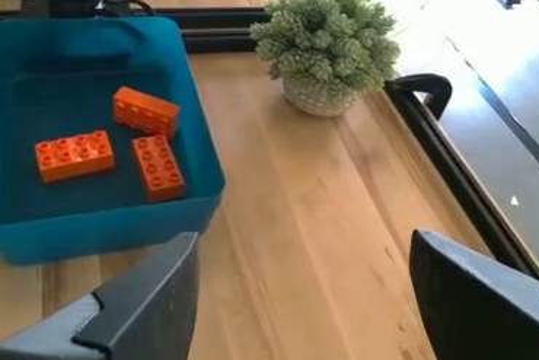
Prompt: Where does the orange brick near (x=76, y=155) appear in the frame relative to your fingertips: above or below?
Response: Above.

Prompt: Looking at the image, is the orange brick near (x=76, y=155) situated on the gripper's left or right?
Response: Left.

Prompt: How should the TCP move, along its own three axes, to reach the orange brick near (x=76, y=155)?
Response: 18.4 cm to the left, 8.3 cm down, 30.9 cm forward.

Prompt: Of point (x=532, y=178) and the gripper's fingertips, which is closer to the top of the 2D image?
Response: Point (x=532, y=178).

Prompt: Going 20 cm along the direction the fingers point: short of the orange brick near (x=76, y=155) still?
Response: Yes.

